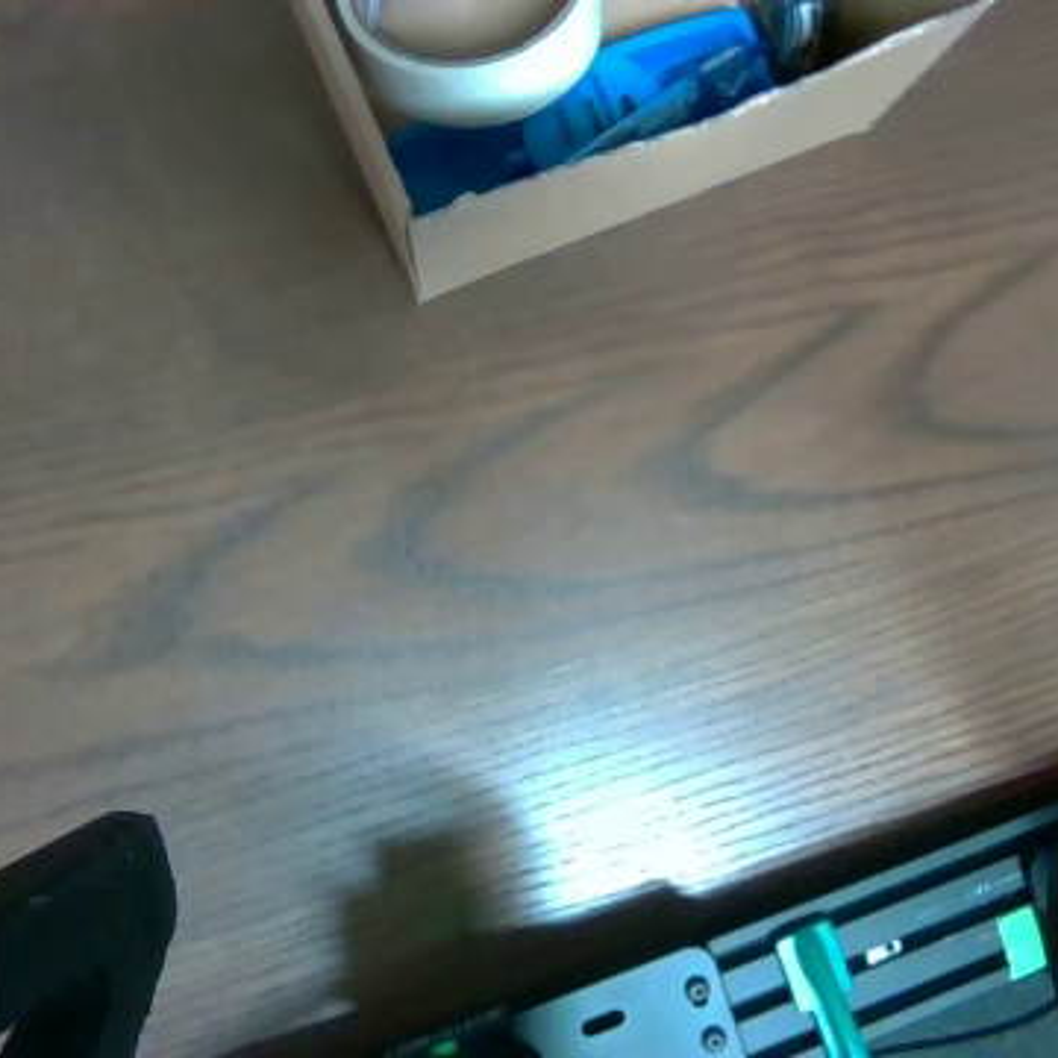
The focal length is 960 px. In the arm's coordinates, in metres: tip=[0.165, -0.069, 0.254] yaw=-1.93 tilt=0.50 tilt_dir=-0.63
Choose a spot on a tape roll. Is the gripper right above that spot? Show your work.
Tape roll: pixel (465, 92)
Going straight down, the gripper lands at: (494, 642)
Offset right in the image ≈ -0.014 m
Offset up in the image ≈ 0.184 m
Image right, in the arm's axes = (cos(yaw), sin(yaw)) = (cos(-1.93), sin(-1.93)) = (-0.352, -0.936)
Image up, in the arm's axes = (-sin(yaw), cos(yaw)) = (0.936, -0.352)
Move = offset right × image right + offset up × image up = -0.014 × (-0.352, -0.936) + 0.184 × (0.936, -0.352) = (0.177, -0.052) m
Target = tip + move = (0.165, -0.069) + (0.177, -0.052) = (0.342, -0.121) m
Distance to move = √(0.177² + (-0.052)²) = 0.184 m
Lined up (within 0.02 m)? 0.184 ≥ 0.02, so no
